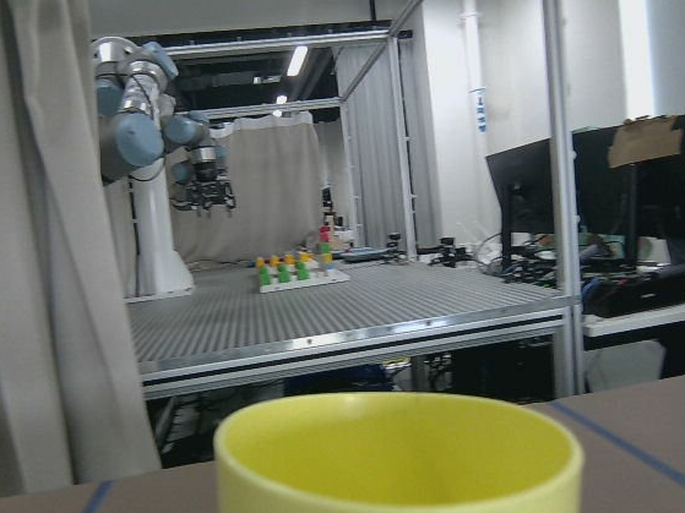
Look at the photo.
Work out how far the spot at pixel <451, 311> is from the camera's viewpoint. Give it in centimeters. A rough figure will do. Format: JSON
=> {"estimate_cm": 120}
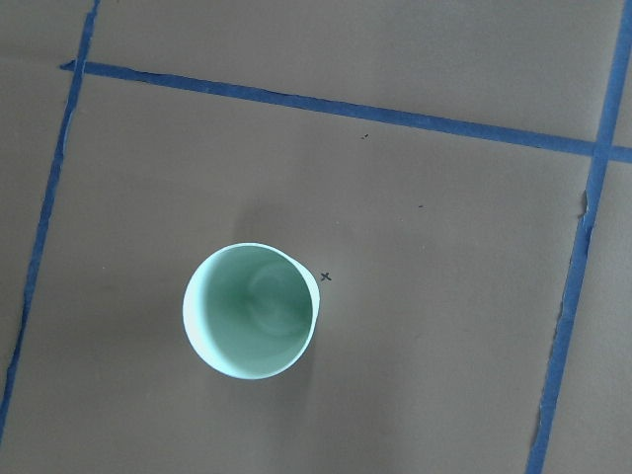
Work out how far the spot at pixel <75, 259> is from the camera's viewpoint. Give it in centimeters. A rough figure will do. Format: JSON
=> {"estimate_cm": 37}
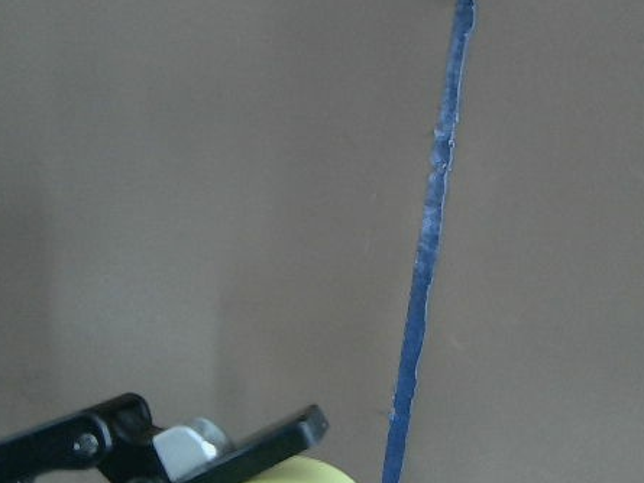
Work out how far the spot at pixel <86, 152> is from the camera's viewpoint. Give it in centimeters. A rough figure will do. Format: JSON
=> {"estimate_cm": 39}
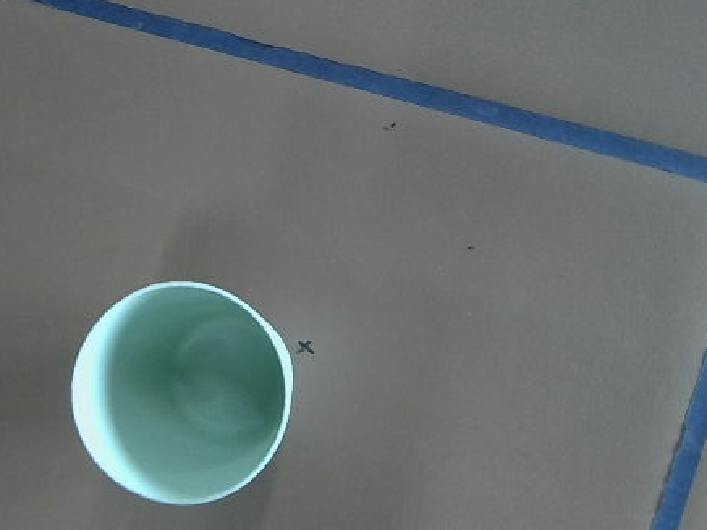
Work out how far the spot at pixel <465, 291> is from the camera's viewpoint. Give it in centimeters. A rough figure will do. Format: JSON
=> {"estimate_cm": 33}
